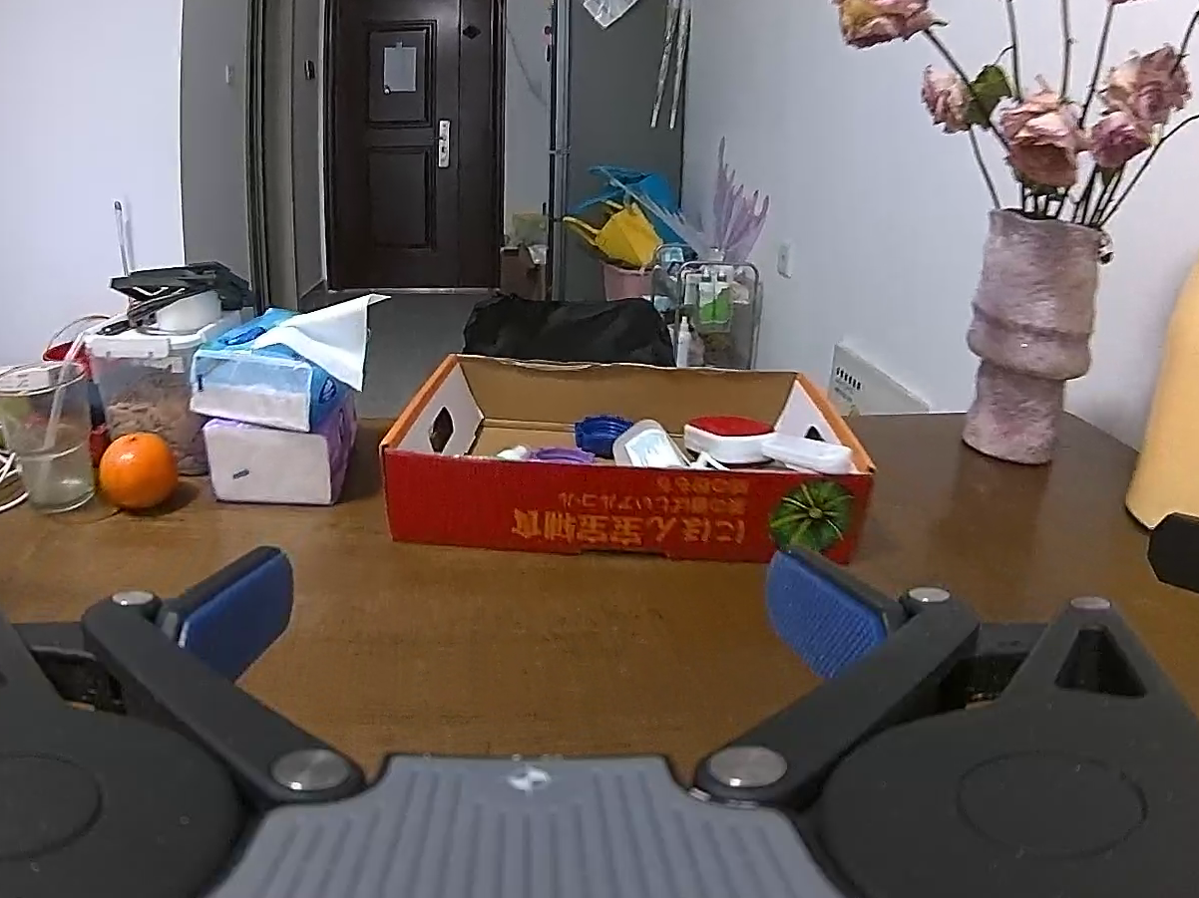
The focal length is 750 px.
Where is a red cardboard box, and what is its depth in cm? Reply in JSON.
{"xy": [624, 521], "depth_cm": 48.3}
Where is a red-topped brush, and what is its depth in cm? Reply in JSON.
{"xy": [746, 441], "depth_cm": 55.6}
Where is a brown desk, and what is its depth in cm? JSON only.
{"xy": [536, 632], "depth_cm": 41.5}
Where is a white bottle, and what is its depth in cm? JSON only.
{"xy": [651, 449], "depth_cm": 50.8}
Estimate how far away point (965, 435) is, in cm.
68.3
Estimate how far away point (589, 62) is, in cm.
295.8
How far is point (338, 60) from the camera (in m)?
4.494
